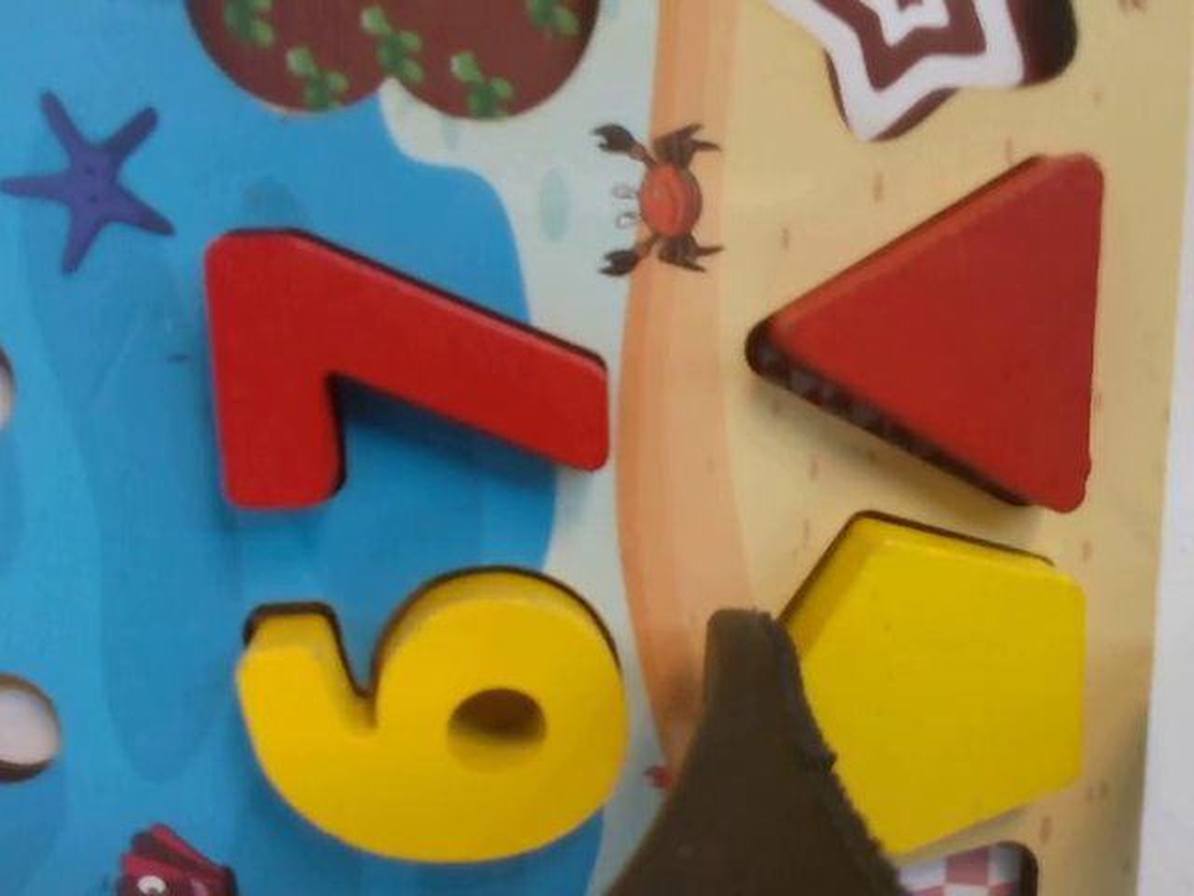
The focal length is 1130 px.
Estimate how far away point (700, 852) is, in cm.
7.8
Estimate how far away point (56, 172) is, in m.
0.110
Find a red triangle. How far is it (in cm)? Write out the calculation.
Position in the image: (971, 336)
Endpoints: (769, 318), (1093, 334)
Span in the image = √((1093 − 769)² + (334 − 318)²) = 324 px
Actual span ≈ 3.2 cm
Distance = focal length × actual span ÷ span in the image = 1130 × 3.2 ÷ 324 = 11.2 cm
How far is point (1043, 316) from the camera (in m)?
0.113
